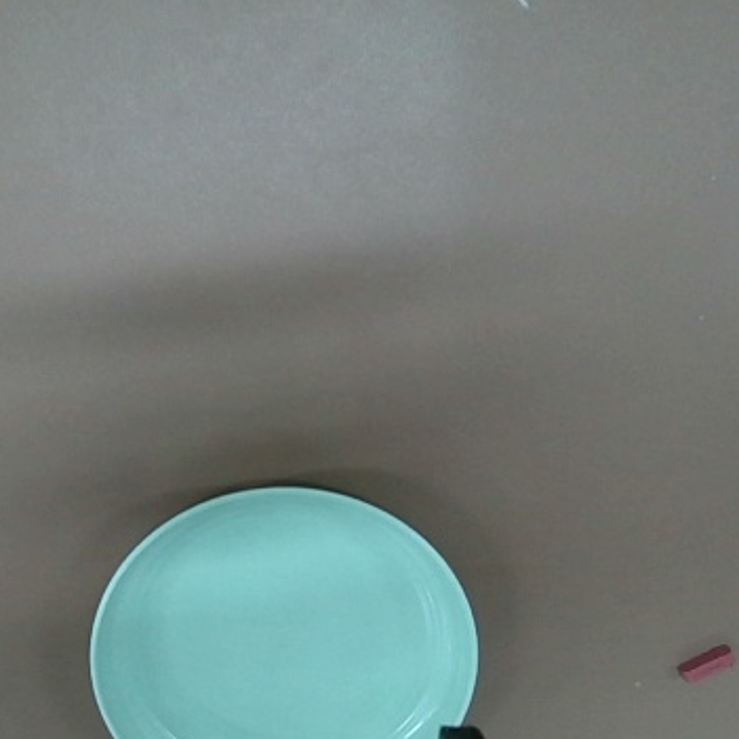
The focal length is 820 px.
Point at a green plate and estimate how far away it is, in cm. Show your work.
Position in the image: (283, 647)
Endpoints: (91, 656), (476, 656)
Size in pixels = 476 - 91 = 385 px
Actual size: about 19.5 cm
Depth = focal length * actual size / size in pixels = 820 * 19.5 / 385 = 41.5 cm
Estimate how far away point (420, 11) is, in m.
0.352
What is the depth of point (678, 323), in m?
0.390
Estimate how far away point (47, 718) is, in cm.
45.4
